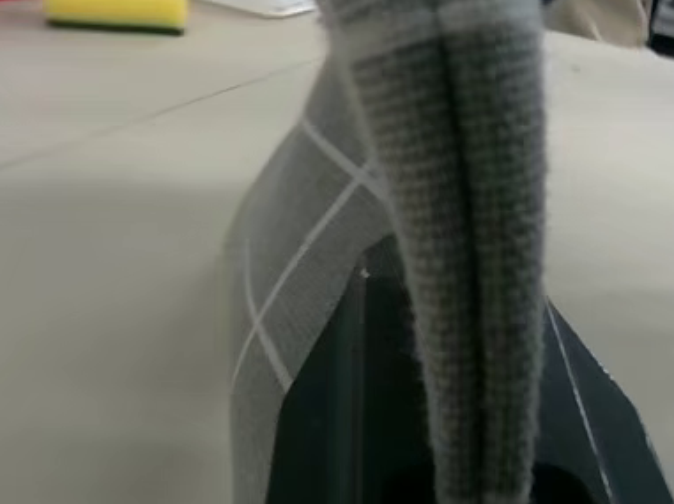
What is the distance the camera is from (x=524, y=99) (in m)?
0.054

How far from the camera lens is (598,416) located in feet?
0.212

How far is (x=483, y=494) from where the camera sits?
5.9 centimetres

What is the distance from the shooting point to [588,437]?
0.205 ft

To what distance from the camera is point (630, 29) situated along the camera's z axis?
2.850 feet

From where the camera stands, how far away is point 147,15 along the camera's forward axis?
0.557 m

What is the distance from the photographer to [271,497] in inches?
2.44

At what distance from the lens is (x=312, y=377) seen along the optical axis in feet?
0.230
